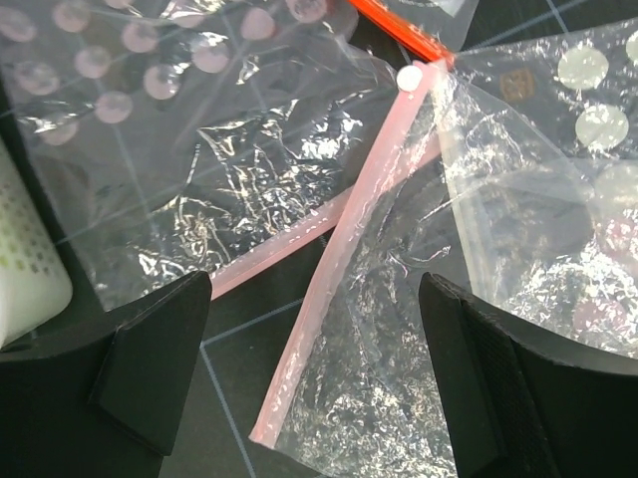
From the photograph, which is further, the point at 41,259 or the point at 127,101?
the point at 127,101

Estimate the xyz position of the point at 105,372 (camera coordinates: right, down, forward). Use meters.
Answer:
(-0.042, 0.026, 0.076)

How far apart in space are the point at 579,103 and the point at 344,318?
0.205m

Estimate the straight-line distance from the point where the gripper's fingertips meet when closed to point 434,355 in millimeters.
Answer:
50

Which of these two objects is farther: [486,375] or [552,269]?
[552,269]

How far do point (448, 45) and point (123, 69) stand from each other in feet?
0.754

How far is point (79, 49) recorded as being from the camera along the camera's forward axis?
0.927 feet

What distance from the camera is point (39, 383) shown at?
0.058 meters

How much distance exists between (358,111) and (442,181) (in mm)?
73

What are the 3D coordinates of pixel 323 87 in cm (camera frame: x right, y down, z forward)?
(0.2, -10.3, 26.5)

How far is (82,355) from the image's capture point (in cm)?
6.8

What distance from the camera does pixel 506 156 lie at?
0.819ft

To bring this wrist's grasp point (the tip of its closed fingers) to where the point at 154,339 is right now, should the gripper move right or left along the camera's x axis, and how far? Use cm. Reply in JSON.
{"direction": "left", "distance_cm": 3.9}

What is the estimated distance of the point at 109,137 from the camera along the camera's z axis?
10.81 inches

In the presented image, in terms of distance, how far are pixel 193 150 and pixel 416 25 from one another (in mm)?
173

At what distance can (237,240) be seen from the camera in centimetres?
26.1

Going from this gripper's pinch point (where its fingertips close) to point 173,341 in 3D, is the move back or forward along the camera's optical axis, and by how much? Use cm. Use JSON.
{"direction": "back", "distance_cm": 3.9}

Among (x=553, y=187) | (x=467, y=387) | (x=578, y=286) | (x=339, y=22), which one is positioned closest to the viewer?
(x=467, y=387)

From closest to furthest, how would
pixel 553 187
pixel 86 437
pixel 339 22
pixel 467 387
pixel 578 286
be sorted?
pixel 86 437 < pixel 467 387 < pixel 578 286 < pixel 553 187 < pixel 339 22

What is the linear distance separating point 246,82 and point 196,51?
45 mm

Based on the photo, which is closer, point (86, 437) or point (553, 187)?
point (86, 437)

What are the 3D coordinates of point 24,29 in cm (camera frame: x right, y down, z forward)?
(-21.6, -15.3, 28.2)

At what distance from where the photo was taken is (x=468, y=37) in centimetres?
26.4

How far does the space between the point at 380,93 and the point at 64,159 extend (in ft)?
0.736

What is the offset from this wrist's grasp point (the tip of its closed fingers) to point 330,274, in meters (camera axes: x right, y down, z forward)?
(0.009, 0.004, 0.091)

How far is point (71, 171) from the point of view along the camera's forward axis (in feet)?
0.886

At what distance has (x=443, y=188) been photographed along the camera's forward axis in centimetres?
25.4
